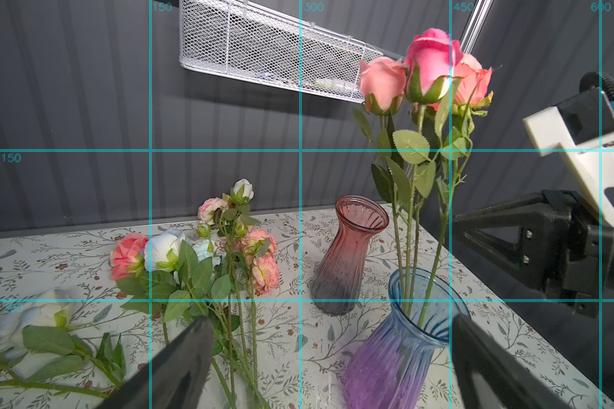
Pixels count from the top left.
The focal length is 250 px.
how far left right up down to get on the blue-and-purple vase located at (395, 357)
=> 8 centimetres right, 22 centimetres down
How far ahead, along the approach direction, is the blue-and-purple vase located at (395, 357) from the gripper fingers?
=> 12 centimetres
